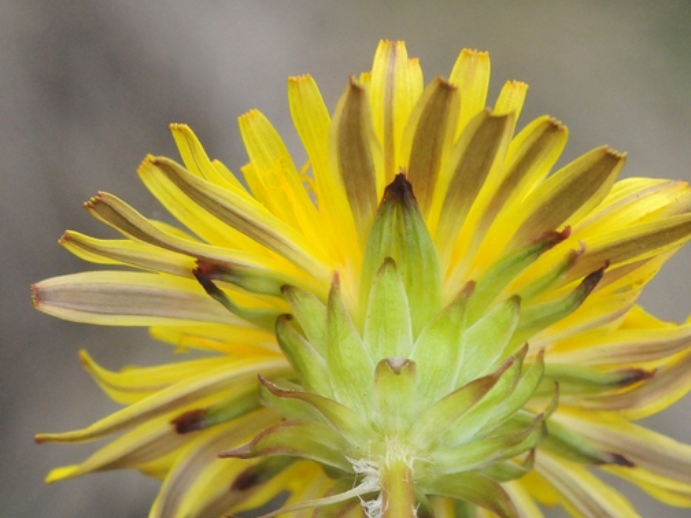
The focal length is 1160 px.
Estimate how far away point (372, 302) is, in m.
0.050
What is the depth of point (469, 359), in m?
0.051
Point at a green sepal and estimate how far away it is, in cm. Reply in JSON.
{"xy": [405, 251], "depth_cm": 5.0}
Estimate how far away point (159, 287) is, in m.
0.054
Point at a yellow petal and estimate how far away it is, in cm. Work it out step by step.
Pixel: (172, 399)
Opposite edges: (40, 440), (270, 361)
Span in pixels = √((270 - 40)² + (440 - 361)²) = 243 px
Real span ≈ 1.2 cm
Depth = focal length · real span / span in pixels = 1160 · 1.2 / 243 = 5.7 cm
